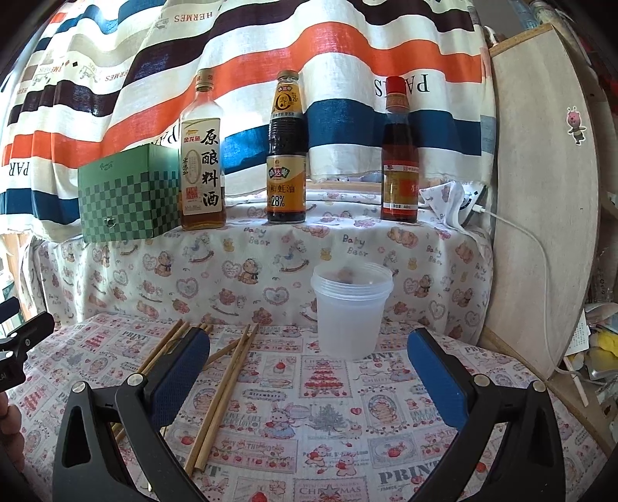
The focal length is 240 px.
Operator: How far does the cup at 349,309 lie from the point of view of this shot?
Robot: roughly 23.8 cm
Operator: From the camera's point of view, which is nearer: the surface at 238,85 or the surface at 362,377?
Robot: the surface at 362,377
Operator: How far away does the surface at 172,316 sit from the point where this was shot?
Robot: roughly 33.1 cm
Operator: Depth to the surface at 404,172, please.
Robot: roughly 32.4 cm
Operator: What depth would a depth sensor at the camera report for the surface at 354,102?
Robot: roughly 26.3 cm
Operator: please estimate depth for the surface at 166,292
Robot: roughly 31.3 cm
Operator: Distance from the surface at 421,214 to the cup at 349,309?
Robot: roughly 28.3 cm
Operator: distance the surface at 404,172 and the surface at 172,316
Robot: roughly 43.0 cm
